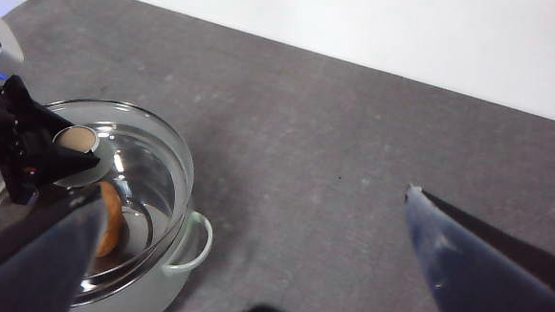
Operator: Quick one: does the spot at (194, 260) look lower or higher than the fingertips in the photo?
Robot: lower
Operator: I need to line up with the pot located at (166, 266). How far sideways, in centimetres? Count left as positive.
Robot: 9.2
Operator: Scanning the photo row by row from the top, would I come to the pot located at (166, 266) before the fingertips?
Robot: no
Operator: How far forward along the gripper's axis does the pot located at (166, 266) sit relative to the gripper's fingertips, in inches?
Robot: 9.7
